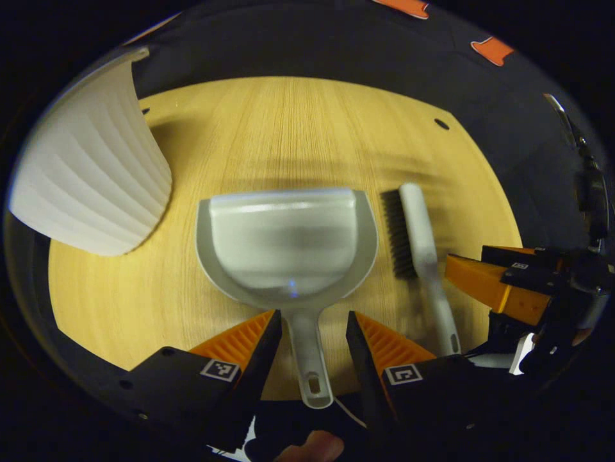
i need the depth for the spot at 401,349
Measure in metres. Digits only. 0.085
Need depth of the spot at 216,359 from the camera. Measure in metres. Digits only. 0.077
Could you estimate how far the spot at 378,348 is from the camera? Measure in metres. Digits only. 0.090
Would you say the spot at 262,321 is behind the spot at 255,339, depth-wise, from the camera's view? yes
The spot at 166,353 or the spot at 391,339: which one is nearer the camera? spot at 166,353
